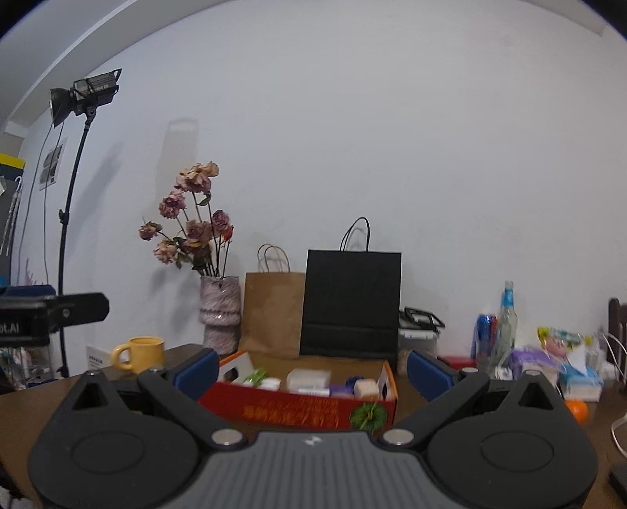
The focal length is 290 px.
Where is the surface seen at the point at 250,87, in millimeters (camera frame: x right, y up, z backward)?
(-254, 777, -949)

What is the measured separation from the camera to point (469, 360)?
726mm

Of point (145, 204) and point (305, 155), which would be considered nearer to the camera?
point (305, 155)

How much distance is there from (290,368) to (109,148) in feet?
4.801

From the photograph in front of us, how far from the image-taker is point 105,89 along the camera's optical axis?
0.723 m

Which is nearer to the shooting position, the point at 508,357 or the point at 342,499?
the point at 342,499

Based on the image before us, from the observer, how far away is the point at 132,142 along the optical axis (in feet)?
3.595

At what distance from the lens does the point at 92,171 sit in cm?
117.3

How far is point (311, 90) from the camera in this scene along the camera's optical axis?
88.9 centimetres

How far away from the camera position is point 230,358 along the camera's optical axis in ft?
1.885

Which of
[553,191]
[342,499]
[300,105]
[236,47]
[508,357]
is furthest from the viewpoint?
[236,47]

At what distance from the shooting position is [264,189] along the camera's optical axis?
923mm

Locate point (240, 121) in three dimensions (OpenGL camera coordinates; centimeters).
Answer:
(-27.8, 60.4, -95.2)

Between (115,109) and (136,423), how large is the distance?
1.869 metres

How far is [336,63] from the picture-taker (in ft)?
2.849

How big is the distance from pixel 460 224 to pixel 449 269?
0.464 ft

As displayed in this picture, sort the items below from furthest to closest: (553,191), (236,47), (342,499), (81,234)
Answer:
1. (81,234)
2. (236,47)
3. (553,191)
4. (342,499)

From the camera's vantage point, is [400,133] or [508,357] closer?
[508,357]

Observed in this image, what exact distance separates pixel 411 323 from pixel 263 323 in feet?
1.372

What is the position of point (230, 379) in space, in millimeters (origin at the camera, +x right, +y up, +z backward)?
(-168, -194, -546)

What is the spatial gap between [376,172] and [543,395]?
2.847 feet

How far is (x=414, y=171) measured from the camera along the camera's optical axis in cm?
80.9

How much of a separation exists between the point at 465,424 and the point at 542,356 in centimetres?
67.2
